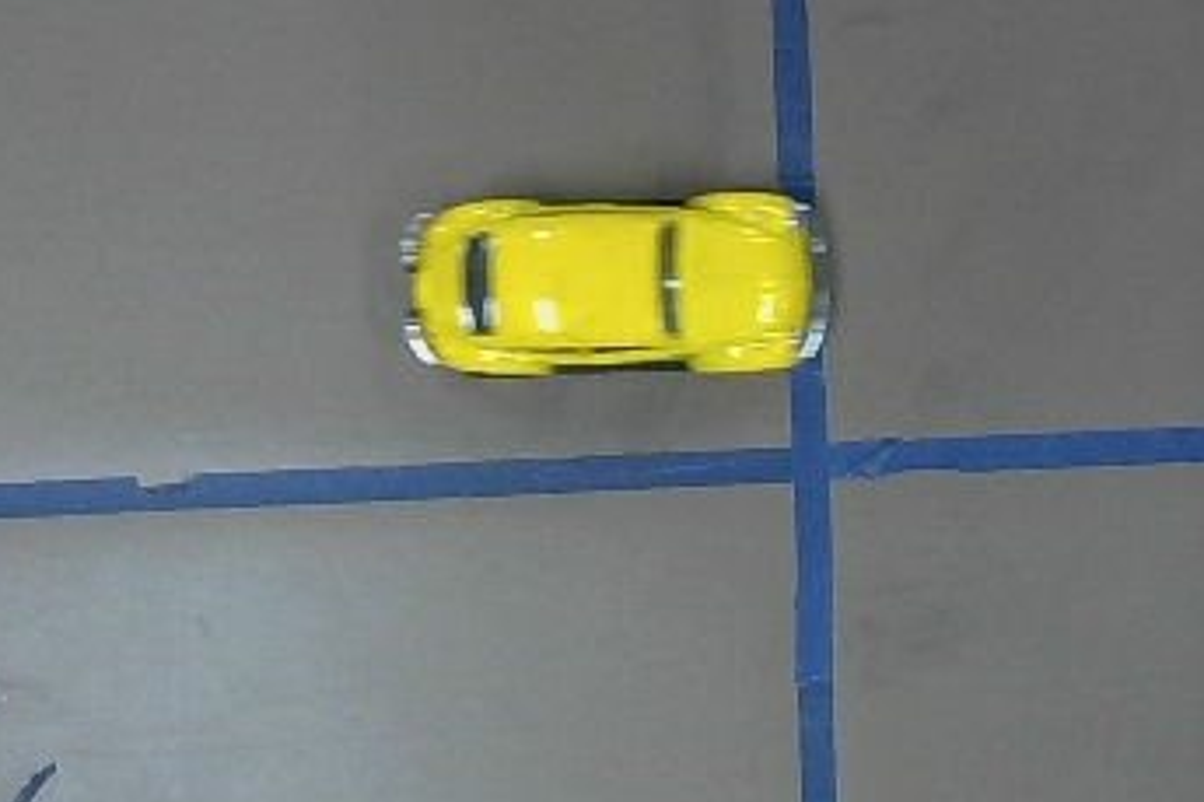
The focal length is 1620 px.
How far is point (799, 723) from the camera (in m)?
0.47
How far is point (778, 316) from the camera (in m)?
0.43
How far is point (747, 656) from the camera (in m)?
0.47
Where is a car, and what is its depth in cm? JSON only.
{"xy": [708, 281], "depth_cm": 42.8}
